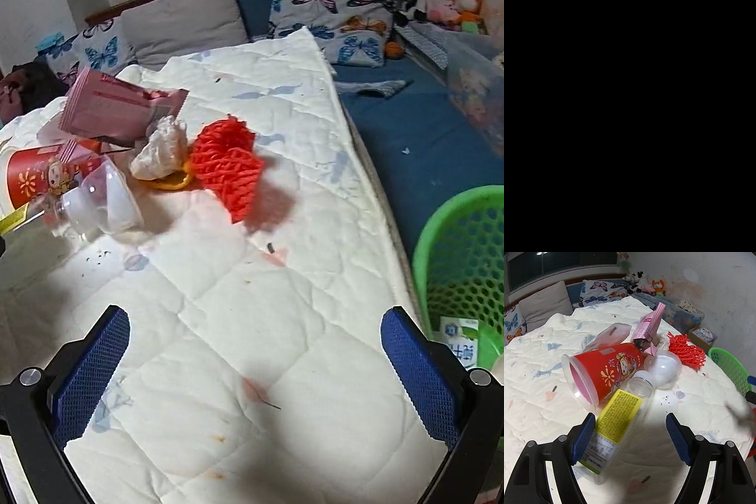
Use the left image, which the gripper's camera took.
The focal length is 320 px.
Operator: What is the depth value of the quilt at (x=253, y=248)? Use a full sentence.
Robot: Looking through the camera, the quilt at (x=253, y=248) is about 22.9 cm away.
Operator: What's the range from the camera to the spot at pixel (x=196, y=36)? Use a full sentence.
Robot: The spot at pixel (x=196, y=36) is at a depth of 124.2 cm.
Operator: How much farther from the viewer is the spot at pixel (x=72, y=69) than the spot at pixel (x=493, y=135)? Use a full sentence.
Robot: Subtracting the depth of the spot at pixel (x=493, y=135) from that of the spot at pixel (x=72, y=69) gives 70.2 cm.
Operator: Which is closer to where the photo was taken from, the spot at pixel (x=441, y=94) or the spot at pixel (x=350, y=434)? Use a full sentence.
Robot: Measured from the camera, the closer of the spot at pixel (x=441, y=94) and the spot at pixel (x=350, y=434) is the spot at pixel (x=350, y=434).
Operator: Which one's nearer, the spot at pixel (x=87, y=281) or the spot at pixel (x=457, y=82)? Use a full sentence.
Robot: Comparing how far the spot at pixel (x=87, y=281) and the spot at pixel (x=457, y=82) are from the camera, the nearer is the spot at pixel (x=87, y=281).
